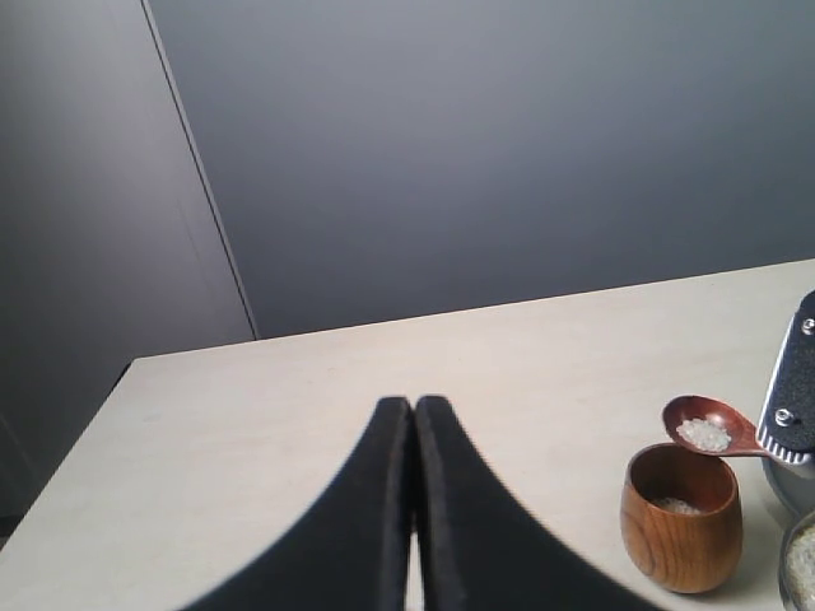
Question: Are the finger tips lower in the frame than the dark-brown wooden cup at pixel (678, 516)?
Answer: No.

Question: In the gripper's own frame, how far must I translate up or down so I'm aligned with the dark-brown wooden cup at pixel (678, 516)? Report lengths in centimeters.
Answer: Shift 19.6 centimeters down.

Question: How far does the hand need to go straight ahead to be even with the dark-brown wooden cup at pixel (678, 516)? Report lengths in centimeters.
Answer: Close to 20.5 centimeters.

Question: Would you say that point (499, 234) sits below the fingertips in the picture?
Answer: No.

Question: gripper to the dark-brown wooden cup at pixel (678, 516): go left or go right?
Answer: Right, no doubt.

